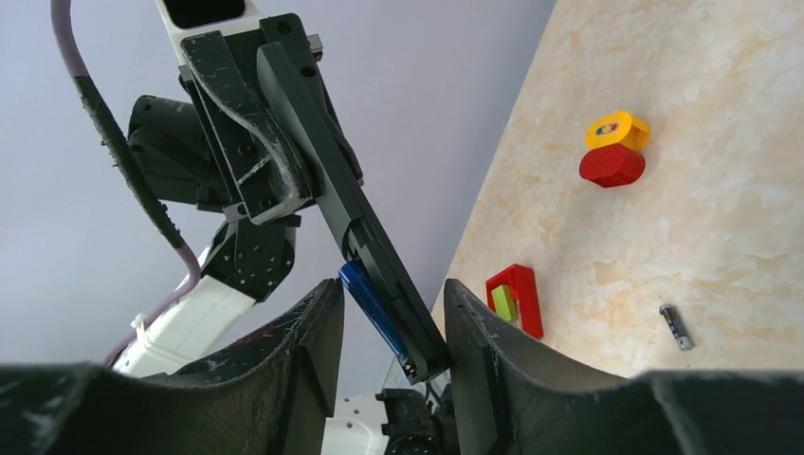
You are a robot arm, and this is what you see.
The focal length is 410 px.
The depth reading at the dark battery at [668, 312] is 37.0 centimetres.
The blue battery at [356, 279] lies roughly 1.4 centimetres from the fingertips.
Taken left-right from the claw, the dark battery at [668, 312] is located 24.7 centimetres to the right.
